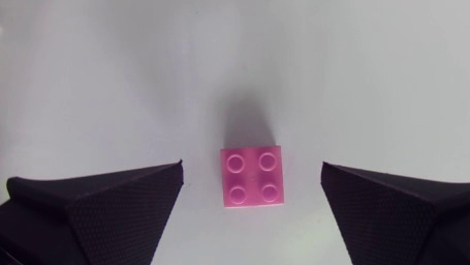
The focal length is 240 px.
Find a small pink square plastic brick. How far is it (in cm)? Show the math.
Location: (251, 167)
Endpoints: (223, 178), (281, 174)
Apparent size = sqrt((281 - 223)^2 + (178 - 174)^2) = 58 px
Physical size ≈ 3.0 cm
Depth = focal length * physical size / apparent size = 240 * 3.0 / 58 = 12.4 cm
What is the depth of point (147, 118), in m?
0.140
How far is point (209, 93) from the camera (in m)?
0.144
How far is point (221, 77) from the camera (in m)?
0.146
